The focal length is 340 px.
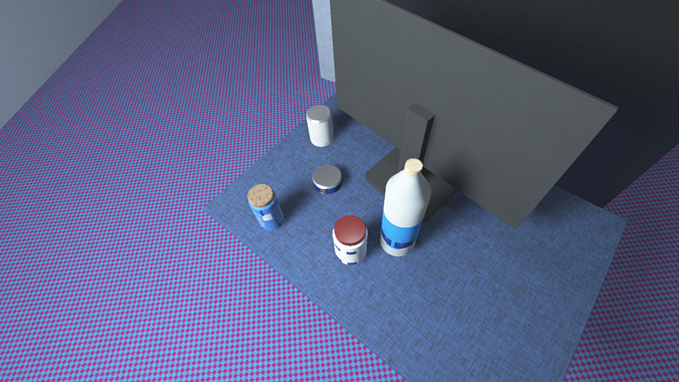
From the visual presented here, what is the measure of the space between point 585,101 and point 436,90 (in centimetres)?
25.6

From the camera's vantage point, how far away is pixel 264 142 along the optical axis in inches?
90.04

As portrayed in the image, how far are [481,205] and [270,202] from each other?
49.1cm

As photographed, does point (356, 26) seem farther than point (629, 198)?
No

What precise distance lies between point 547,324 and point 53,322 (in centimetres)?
214.3

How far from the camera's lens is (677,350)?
1.49 m

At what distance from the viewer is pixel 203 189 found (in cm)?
209.6

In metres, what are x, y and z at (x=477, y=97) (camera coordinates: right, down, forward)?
(0.247, -0.168, 0.608)

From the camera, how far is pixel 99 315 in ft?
5.57

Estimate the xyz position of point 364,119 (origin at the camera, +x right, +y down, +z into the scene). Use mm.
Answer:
(69, -195, 923)

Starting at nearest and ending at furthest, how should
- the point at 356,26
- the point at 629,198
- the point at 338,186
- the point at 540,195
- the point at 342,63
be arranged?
the point at 540,195 < the point at 356,26 < the point at 342,63 < the point at 338,186 < the point at 629,198

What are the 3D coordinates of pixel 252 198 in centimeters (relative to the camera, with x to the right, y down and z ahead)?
(-20.4, 1.7, 79.6)

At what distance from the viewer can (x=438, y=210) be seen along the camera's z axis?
0.90 metres

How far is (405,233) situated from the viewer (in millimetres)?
730

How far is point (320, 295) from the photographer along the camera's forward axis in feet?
2.60

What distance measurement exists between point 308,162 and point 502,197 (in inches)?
21.32

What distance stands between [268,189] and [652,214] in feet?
7.11

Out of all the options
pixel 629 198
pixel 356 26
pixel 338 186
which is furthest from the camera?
pixel 629 198

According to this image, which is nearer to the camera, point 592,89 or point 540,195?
point 540,195

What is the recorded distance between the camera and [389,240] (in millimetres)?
787

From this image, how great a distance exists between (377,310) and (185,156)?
75.68 inches

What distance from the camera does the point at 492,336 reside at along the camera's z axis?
2.388 ft

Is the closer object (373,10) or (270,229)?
(373,10)
